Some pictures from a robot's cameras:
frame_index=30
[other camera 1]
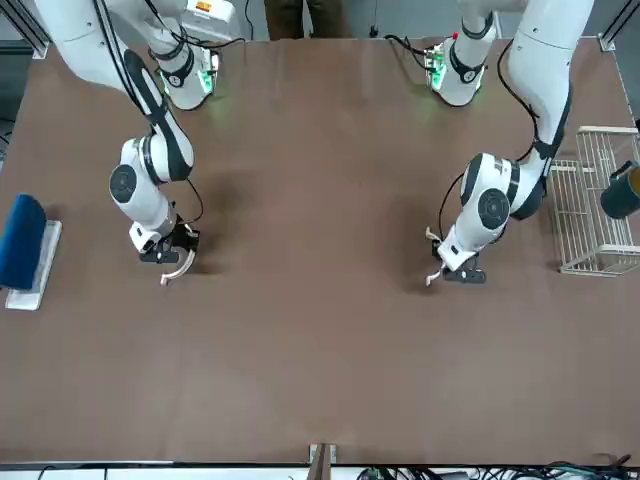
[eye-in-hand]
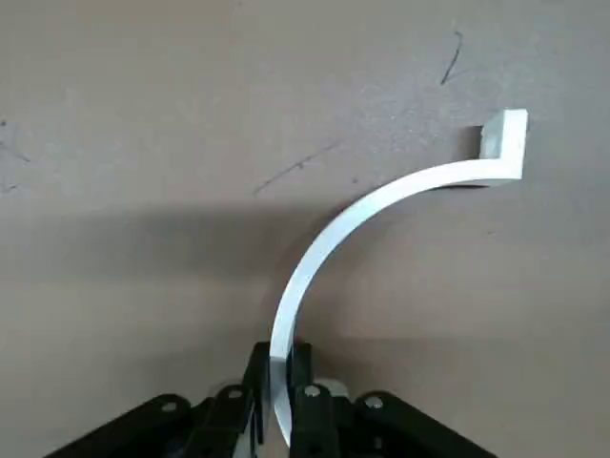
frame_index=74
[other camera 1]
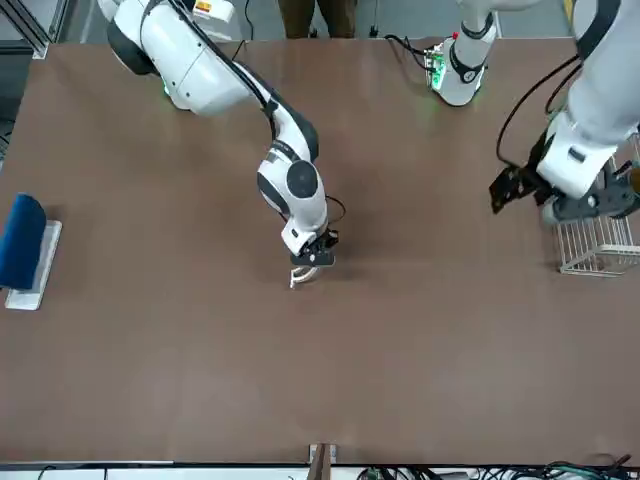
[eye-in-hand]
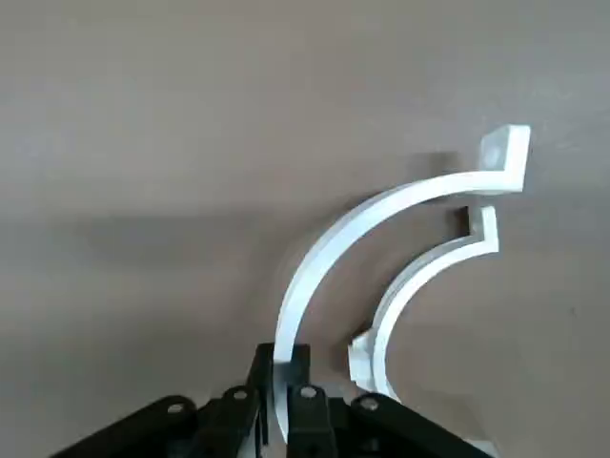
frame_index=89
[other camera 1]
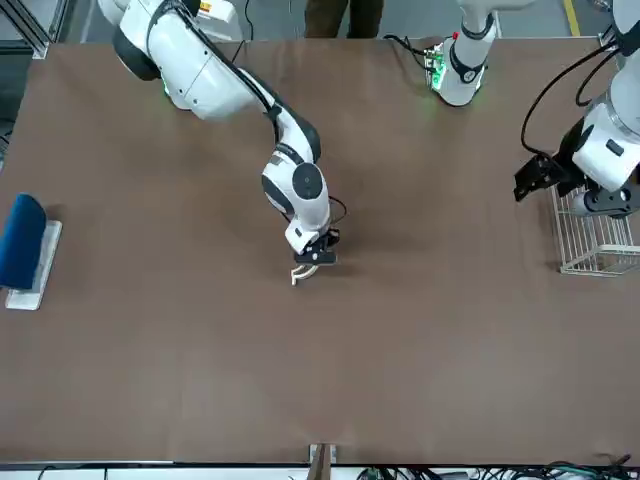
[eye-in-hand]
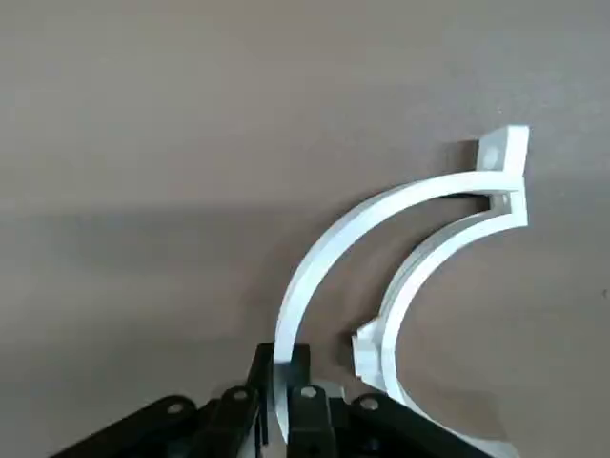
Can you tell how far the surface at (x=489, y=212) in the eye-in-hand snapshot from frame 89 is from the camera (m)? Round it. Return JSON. {"estimate_m": 0.15}
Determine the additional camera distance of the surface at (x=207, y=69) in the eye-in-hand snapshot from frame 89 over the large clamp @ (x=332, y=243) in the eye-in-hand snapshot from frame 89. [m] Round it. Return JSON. {"estimate_m": 0.03}
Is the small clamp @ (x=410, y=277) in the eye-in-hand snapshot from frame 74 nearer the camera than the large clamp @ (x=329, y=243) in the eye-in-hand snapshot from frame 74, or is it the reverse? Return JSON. {"estimate": "large clamp"}
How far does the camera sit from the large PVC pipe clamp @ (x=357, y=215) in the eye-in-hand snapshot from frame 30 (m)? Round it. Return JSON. {"estimate_m": 0.14}
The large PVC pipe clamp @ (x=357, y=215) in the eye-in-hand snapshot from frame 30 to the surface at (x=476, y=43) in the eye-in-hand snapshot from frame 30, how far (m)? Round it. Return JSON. {"estimate_m": 0.08}
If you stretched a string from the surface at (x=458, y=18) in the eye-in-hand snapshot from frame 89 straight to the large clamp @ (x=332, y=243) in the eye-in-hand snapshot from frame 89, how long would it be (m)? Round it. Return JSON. {"estimate_m": 0.11}
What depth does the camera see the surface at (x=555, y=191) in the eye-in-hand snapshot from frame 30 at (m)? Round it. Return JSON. {"estimate_m": 0.14}
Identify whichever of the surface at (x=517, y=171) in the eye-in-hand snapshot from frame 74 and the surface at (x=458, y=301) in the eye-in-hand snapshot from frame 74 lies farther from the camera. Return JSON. {"estimate": "surface at (x=458, y=301) in the eye-in-hand snapshot from frame 74"}
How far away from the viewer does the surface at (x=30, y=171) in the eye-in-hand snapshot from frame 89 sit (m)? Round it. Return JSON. {"estimate_m": 0.17}
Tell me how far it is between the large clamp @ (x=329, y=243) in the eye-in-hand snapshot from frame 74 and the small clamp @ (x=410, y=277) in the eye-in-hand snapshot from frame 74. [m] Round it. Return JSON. {"estimate_m": 0.05}
